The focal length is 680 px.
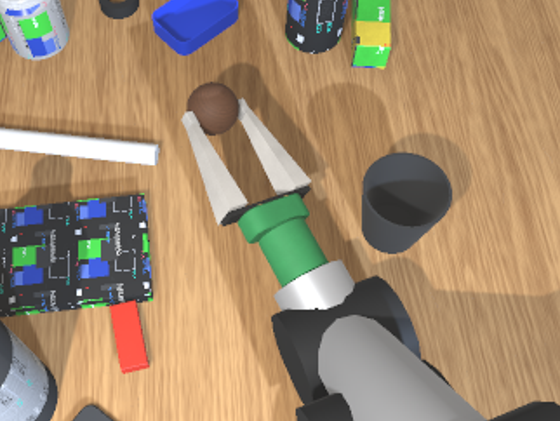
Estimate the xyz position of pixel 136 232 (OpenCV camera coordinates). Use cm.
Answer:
(-15.6, 2.4, 73.4)

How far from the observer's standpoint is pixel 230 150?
81.3cm

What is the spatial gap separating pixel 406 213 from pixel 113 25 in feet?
1.48

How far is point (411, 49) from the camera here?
0.89m

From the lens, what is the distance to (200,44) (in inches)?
34.58

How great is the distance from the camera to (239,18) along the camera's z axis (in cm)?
90.7

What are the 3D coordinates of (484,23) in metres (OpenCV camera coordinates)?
(0.260, -0.240, 0.919)

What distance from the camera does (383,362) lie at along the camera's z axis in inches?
20.51

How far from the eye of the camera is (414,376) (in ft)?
1.61

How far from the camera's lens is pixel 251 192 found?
2.588 feet

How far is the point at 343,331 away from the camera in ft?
1.97

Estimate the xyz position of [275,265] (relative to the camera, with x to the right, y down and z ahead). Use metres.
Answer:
(-0.005, 0.054, 0.674)

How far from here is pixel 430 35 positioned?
0.91 metres
